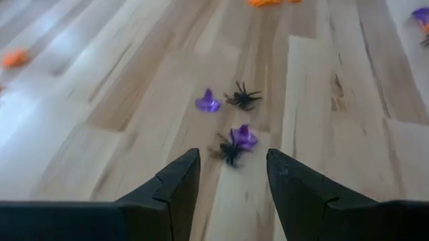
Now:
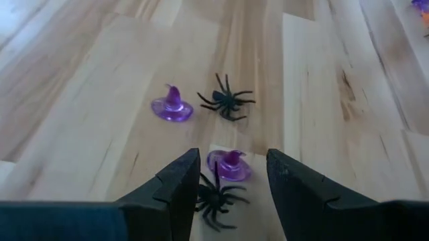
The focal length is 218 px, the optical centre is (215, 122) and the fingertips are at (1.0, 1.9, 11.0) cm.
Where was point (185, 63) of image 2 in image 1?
[216, 75]
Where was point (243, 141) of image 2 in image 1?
[254, 124]
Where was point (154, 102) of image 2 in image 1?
[196, 100]
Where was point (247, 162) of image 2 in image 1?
[255, 135]
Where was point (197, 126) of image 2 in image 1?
[223, 114]
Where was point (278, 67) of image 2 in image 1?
[282, 75]
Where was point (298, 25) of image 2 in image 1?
[301, 44]
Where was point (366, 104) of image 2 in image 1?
[352, 99]
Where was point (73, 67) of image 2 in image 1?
[148, 82]
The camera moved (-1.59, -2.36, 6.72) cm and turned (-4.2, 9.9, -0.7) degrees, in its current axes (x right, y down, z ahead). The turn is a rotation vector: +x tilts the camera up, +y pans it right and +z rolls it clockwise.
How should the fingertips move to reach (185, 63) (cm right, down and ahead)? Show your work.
Same point in image 1: (216, 75)
Lens distortion: small
Corrected for the turn = (216, 75) rotated by (4.2, -9.9, 0.7) degrees = (178, 57)
Shift in x = 178 − 185 = -7 px, too small to triangulate
Estimated depth ≈ 14.7 cm
Right of the camera = (x − centre x) × depth ÷ focal length = (185 − 215) × 14.7 ÷ 218 = -2.0 cm
Down from the camera = (y − centre y) × depth ÷ focal length = (63 − 122) × 14.7 ÷ 218 = -4.0 cm
From the fingertips = (right, down, depth) − fingertips = (-2.0, -4.0, 14.7) − (1.0, 1.9, 11.0) = (-3.0, -5.9, 3.7) cm
Between the fingers? no
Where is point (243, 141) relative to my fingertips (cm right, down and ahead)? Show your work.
Same point in image 1: (254, 124)
Lens distortion: small
Corrected for the turn = (254, 124) rotated by (4.2, -9.9, 0.7) degrees = (216, 108)
Shift in y = 108 − 141 = -33 px
Pixels from centre = 108 − 122 = -14 px
Depth = (focal length × move down − pixels from centre × move ahead) ÷ shift = (218 × (-2.36) − (-14) × 6.72) ÷ (-33) = (-514.48 − (-94.08)) ÷ (-33) = -420.4 ÷ (-33) = 12.7 cm
Right of the camera = (x − centre x) × depth ÷ focal length = (243 − 215) × 12.7 ÷ 218 = 1.6 cm
Down from the camera = (y − centre y) × depth ÷ focal length = (141 − 122) × 12.7 ÷ 218 = 1.1 cm
From the fingertips = (right, down, depth) − fingertips = (1.6, 1.1, 12.7) − (1.0, 1.9, 11.0) = (0.6, -0.8, 1.7) cm
Between the fingers? no
